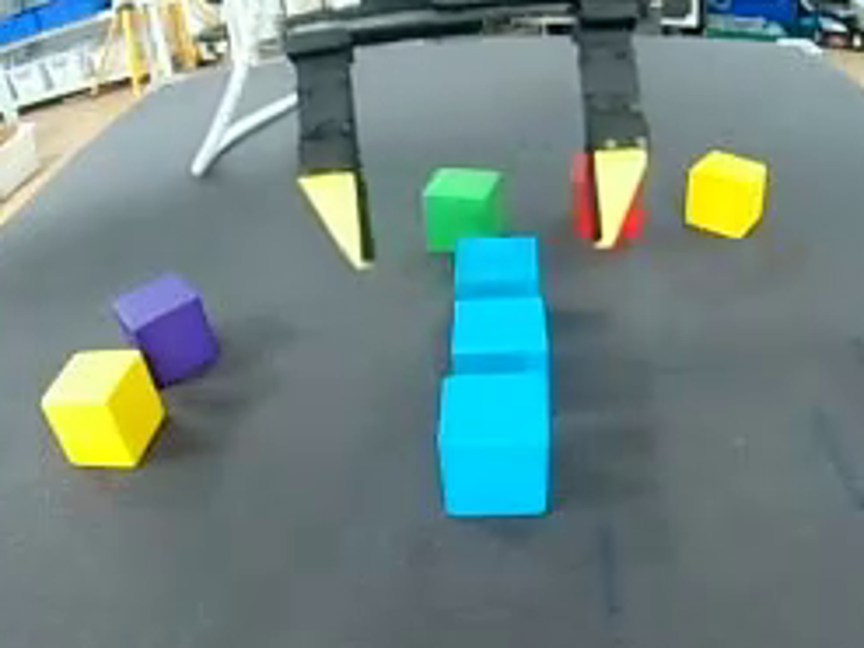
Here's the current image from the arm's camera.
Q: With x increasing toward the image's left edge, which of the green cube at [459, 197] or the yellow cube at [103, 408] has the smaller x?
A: the green cube
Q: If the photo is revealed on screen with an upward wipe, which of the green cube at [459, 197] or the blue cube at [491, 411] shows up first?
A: the blue cube
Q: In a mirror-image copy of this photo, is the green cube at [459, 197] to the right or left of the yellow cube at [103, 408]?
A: left
